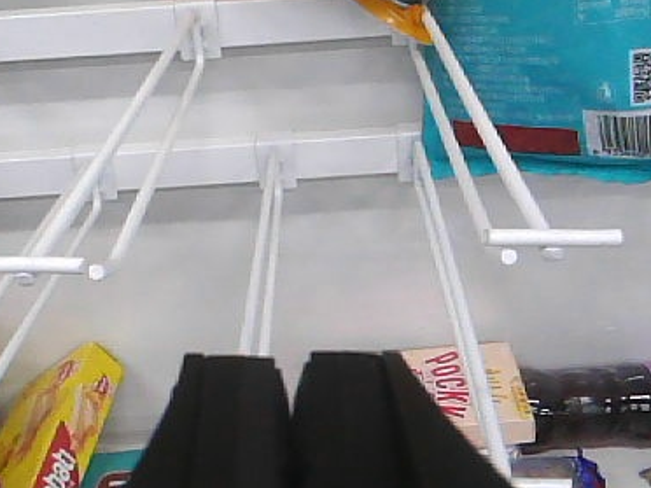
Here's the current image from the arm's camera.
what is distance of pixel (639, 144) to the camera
0.467 m

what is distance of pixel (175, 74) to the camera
0.568 m

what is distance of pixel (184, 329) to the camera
0.685 m

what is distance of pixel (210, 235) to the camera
0.640 m

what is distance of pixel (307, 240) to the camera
0.646 m

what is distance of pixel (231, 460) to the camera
0.093 m

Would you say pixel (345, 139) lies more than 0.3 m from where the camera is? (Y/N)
Y

